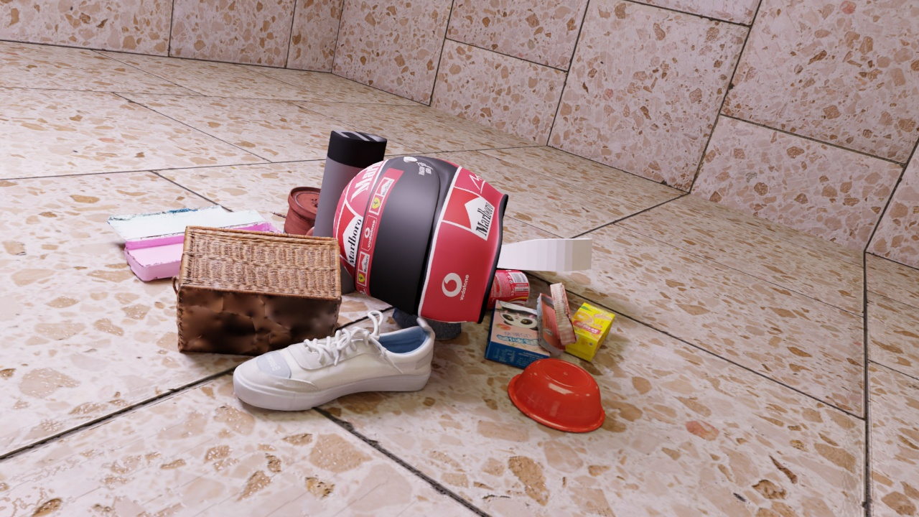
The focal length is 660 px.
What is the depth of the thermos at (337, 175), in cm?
99.6
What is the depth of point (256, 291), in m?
0.744
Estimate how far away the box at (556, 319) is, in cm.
99.5
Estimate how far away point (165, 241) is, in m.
0.989
